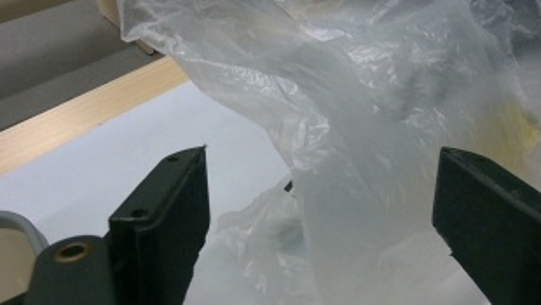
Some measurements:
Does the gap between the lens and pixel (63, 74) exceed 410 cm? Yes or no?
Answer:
No.
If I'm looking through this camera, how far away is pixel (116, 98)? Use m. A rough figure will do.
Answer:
0.46 m.
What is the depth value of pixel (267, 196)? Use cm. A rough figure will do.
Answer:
31 cm.
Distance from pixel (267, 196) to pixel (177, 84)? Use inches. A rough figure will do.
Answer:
9 in.
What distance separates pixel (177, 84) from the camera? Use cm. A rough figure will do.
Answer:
47 cm.
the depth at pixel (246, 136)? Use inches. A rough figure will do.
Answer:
14 in.
